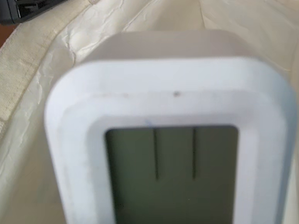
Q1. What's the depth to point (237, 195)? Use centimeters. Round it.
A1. 7 centimeters

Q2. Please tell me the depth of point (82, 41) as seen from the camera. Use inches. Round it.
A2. 9 inches

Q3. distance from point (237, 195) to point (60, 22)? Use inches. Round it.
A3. 8 inches

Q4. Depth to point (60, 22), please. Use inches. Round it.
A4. 9 inches

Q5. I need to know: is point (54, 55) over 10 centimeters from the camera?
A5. yes

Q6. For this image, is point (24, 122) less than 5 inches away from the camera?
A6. no

